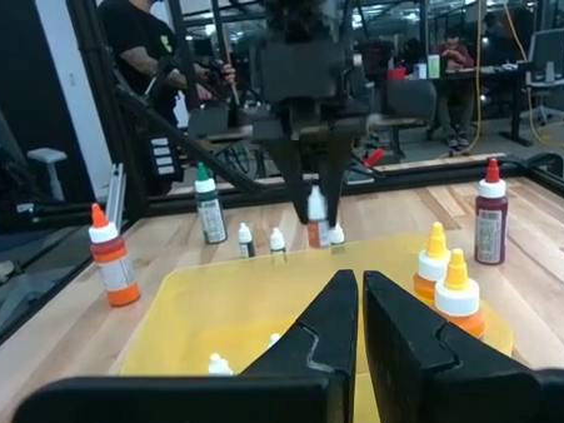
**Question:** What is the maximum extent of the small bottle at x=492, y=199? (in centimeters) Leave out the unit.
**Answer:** 11.8

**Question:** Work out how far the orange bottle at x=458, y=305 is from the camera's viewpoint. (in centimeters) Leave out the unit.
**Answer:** 24.9

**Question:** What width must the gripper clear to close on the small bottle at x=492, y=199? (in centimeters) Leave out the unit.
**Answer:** 3.3

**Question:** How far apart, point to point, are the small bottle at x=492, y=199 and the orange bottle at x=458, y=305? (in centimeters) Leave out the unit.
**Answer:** 23.1

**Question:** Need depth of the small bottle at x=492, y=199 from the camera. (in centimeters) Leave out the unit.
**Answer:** 44.3

